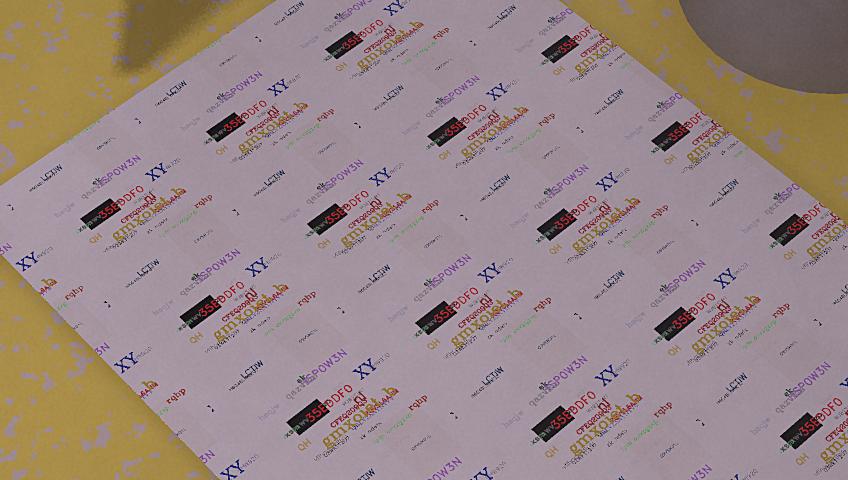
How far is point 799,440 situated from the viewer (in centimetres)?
63.7

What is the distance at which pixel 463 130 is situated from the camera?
28.00 inches

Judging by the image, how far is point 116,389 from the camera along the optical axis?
65.9 centimetres

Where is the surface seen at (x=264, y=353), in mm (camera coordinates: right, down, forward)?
(-50, 36, 662)

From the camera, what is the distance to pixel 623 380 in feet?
2.14

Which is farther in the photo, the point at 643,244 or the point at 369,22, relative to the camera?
the point at 369,22

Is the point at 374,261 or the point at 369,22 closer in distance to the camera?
the point at 374,261

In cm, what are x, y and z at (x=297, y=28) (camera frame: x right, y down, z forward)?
(-4.5, -7.5, 74.0)

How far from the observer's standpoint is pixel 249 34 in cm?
74.0

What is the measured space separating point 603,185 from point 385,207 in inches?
2.87

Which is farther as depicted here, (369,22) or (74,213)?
(369,22)

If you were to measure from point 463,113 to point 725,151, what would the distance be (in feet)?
0.29

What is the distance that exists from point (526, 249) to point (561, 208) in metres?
0.02

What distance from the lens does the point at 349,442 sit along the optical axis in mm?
642

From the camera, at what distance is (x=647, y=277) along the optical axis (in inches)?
26.52

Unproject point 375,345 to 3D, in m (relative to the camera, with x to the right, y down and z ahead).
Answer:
(-0.015, 0.033, 0.662)

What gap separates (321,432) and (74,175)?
133 mm

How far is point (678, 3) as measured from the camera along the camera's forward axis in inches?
29.32

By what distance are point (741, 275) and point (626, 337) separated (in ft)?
0.15

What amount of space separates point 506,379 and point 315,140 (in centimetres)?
11.5

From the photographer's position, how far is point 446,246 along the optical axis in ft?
2.24
